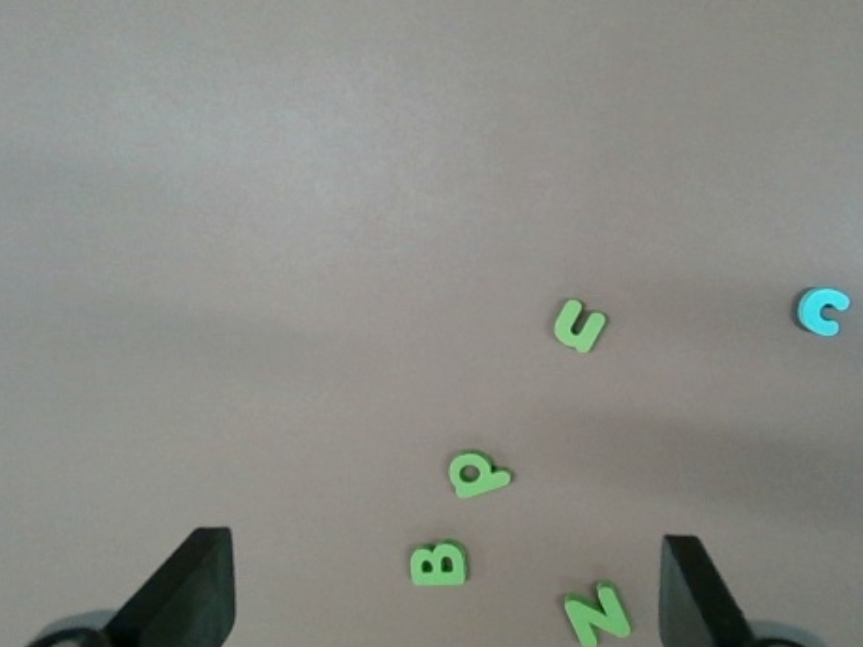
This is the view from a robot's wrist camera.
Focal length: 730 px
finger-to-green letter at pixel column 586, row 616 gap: 28.4 centimetres
